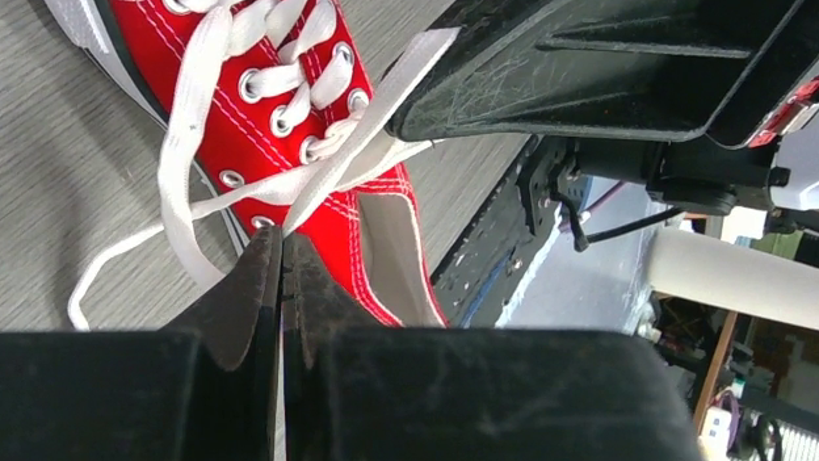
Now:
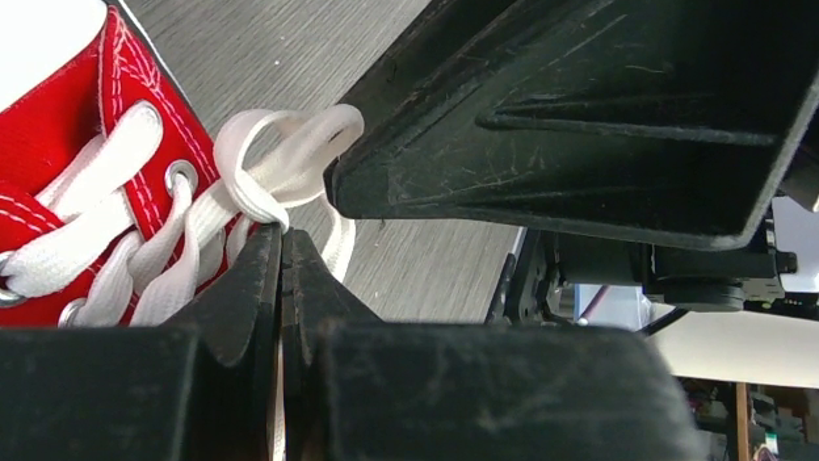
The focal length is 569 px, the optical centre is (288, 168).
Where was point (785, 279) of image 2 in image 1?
[774, 191]
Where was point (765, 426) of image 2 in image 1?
[737, 372]
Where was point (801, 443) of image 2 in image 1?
[766, 394]
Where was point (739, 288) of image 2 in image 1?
[733, 195]
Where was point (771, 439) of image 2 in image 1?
[738, 384]
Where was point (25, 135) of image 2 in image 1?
out of view
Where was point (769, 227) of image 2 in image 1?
[781, 149]
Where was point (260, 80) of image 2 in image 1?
out of view
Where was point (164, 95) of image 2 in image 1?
out of view
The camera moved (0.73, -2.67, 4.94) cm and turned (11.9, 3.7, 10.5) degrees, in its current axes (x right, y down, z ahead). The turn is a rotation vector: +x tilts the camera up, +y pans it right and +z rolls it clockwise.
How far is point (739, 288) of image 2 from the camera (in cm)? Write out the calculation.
In image 1: (733, 195)
Lens distortion: small
Without the rotation = (733, 195) rotated by (-11.9, -3.7, -10.5) degrees = (691, 234)
Parallax in y = 234 − 288 = -54 px
Pixels from centre = 234 − 168 = 66 px
Depth = (focal length × move down − pixels from centre × move ahead) / parallax = (569 × (-2.67) − 66 × 4.94) / (-54) = (-1519.23 − 326.04) / (-54) = -1845.27 / (-54) = 34.2 cm
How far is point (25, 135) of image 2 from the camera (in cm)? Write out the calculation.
In image 1: out of view, so can't triangulate
Depth ≈ 10.6 cm
